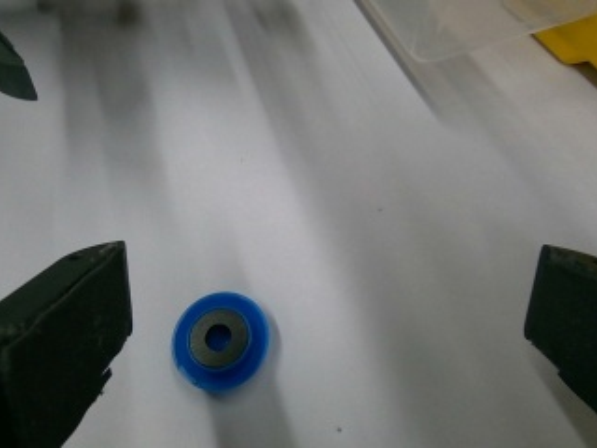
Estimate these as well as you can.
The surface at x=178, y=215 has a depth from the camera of 15.1cm.
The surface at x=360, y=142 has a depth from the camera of 16.3cm.
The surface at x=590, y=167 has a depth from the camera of 15.1cm.
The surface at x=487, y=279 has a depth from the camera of 13.1cm.
